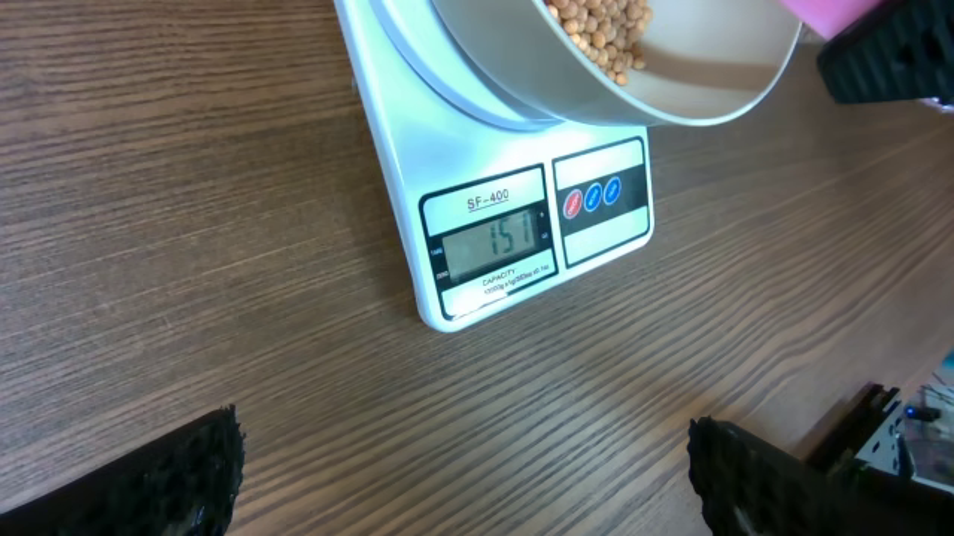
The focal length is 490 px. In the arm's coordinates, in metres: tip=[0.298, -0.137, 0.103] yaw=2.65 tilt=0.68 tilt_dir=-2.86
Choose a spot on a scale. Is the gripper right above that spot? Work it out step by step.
Scale: at (516, 224)
Going straight down, the gripper lands at: (331, 350)
Error right in the picture ≈ 0.078 m
Error up in the picture ≈ 0.054 m
Picture right, in the arm's axes = (cos(yaw), sin(yaw)) = (cos(2.65), sin(2.65)) = (-0.882, 0.472)
Picture up, in the arm's axes = (-sin(yaw), cos(yaw)) = (-0.472, -0.882)
Move = error right × picture right + error up × picture up = 0.078 × (-0.882, 0.472) + 0.054 × (-0.472, -0.882) = (-0.094, -0.011) m
Target = tip + move = (0.298, -0.137) + (-0.094, -0.011) = (0.204, -0.148) m
Distance to move = √((-0.094)² + (-0.011)²) = 0.095 m
Lined up (within 0.02 m)? 0.095 ≥ 0.02, so no
